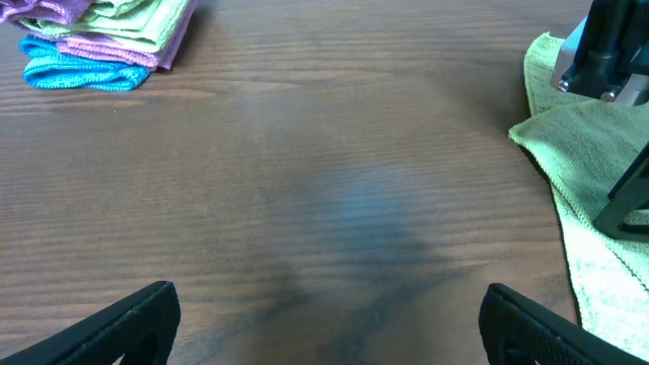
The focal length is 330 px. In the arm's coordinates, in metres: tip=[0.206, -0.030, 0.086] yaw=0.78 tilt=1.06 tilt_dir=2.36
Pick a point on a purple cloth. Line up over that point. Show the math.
Purple cloth: at (93, 46)
Going straight down, the gripper lands at: (325, 349)
Error right in the picture ≈ -0.185 m
Error up in the picture ≈ 0.207 m
Picture right, in the arm's axes = (cos(yaw), sin(yaw)) = (cos(0.78), sin(0.78)) = (0.711, 0.703)
Picture up, in the arm's axes = (-sin(yaw), cos(yaw)) = (-0.703, 0.711)
Move = error right × picture right + error up × picture up = -0.185 × (0.711, 0.703) + 0.207 × (-0.703, 0.711) = (-0.277, 0.017) m
Goal = tip + move = (0.206, -0.030) + (-0.277, 0.017) = (-0.071, -0.013) m
Length of the move = √((-0.277)² + 0.017²) = 0.278 m
Lined up before moving (within 0.02 m)? 0.278 ≥ 0.02, so no
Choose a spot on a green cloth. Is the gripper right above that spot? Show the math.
Green cloth: at (140, 28)
Going straight down, the gripper lands at: (325, 349)
Error right in the picture ≈ -0.148 m
Error up in the picture ≈ 0.218 m
Picture right, in the arm's axes = (cos(yaw), sin(yaw)) = (cos(0.78), sin(0.78)) = (0.711, 0.703)
Picture up, in the arm's axes = (-sin(yaw), cos(yaw)) = (-0.703, 0.711)
Move = error right × picture right + error up × picture up = -0.148 × (0.711, 0.703) + 0.218 × (-0.703, 0.711) = (-0.258, 0.051) m
Goal = tip + move = (0.206, -0.030) + (-0.258, 0.051) = (-0.052, 0.021) m
Length of the move = √((-0.258)² + 0.051²) = 0.263 m
Lined up (within 0.02 m)? 0.263 ≥ 0.02, so no
